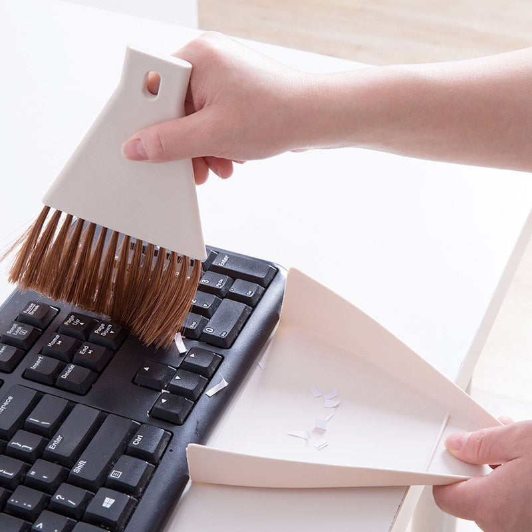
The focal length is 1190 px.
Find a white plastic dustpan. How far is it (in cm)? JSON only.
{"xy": [339, 407], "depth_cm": 62.9}
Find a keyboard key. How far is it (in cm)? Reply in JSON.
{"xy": [102, 452], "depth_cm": 59.7}
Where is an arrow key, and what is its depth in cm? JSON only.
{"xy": [154, 375], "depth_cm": 63.5}
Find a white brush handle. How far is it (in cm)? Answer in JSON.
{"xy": [130, 181], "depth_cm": 64.6}
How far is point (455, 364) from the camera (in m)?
0.668
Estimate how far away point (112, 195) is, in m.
0.650
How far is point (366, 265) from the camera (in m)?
0.732
